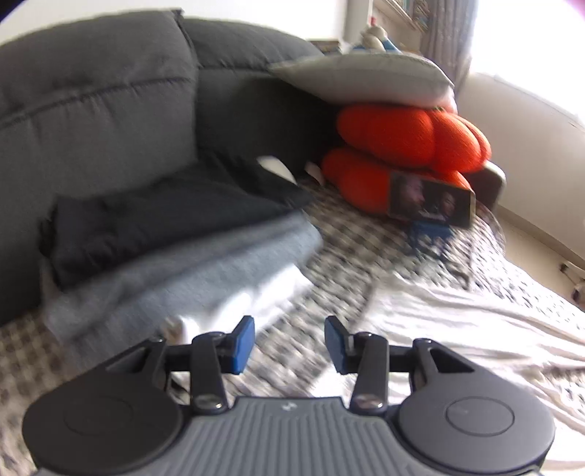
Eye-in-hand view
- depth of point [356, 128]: 49cm
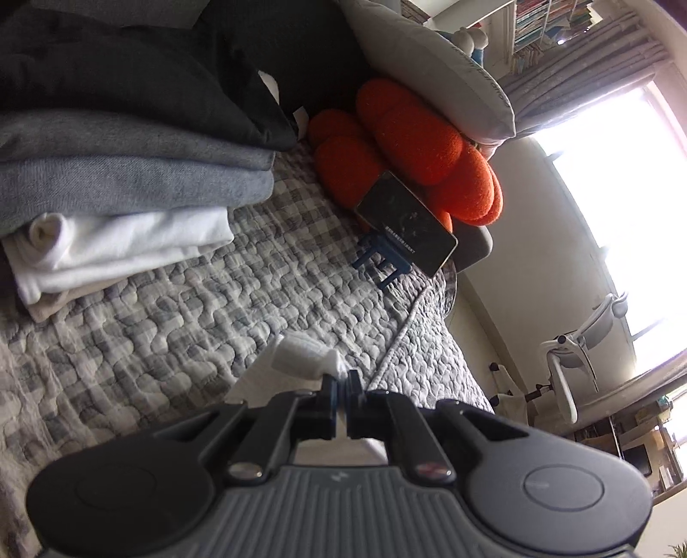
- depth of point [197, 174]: 18cm
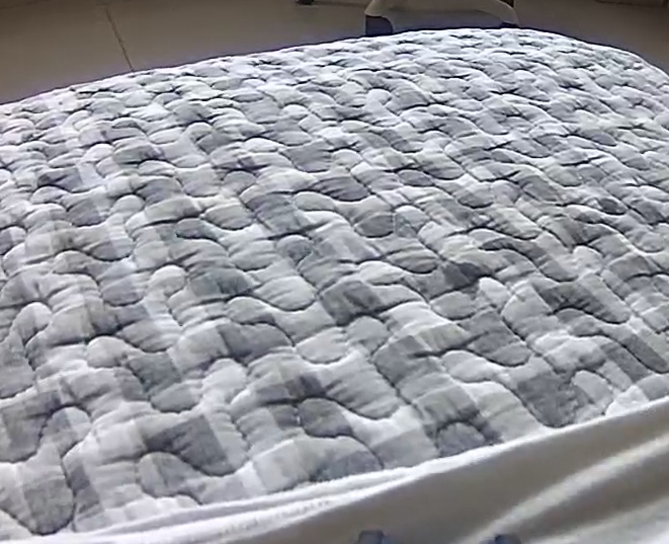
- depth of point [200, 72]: 41cm
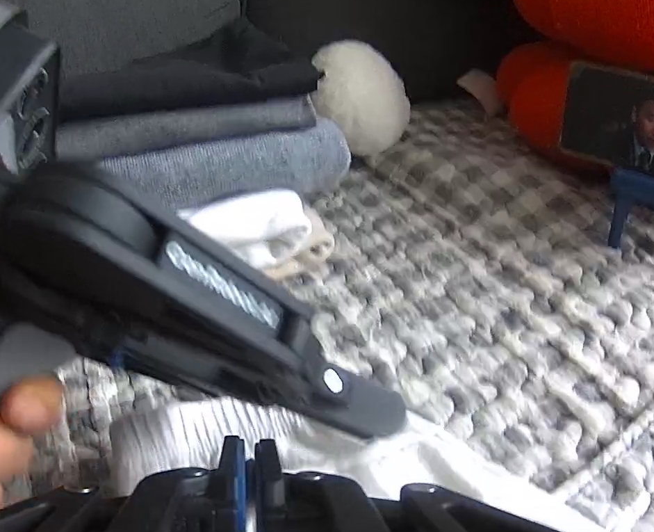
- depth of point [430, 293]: 32cm
